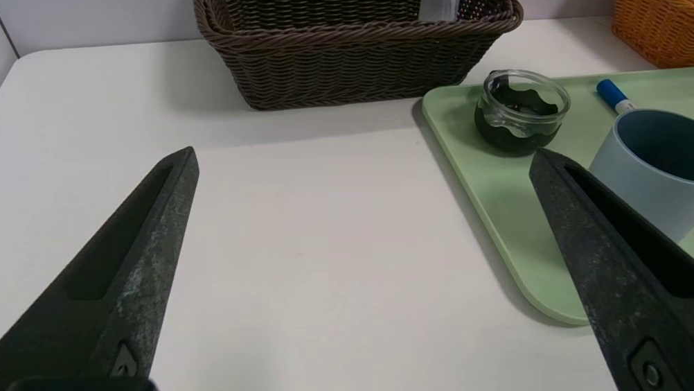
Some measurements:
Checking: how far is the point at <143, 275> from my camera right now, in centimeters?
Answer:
approx. 8 centimeters
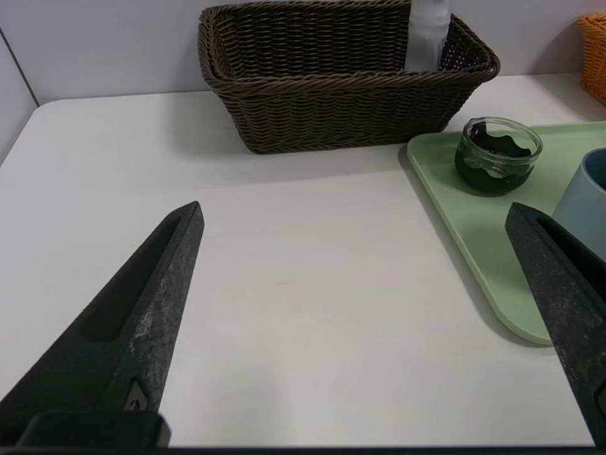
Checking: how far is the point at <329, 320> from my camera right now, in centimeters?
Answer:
approx. 30 centimeters
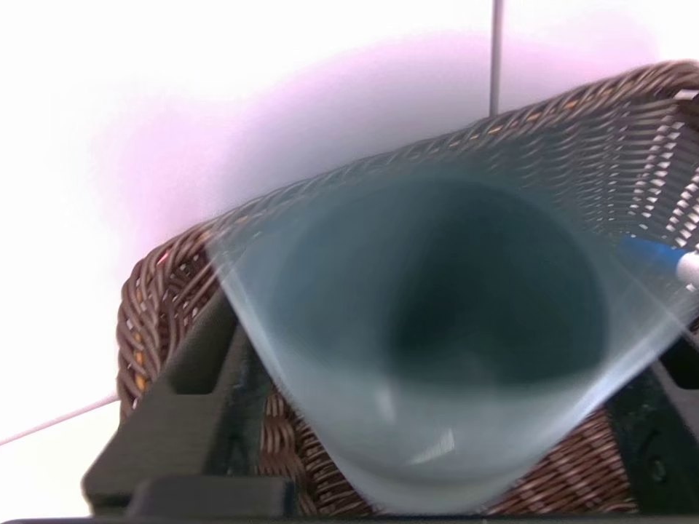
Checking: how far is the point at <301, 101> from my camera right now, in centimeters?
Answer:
approx. 18 centimeters
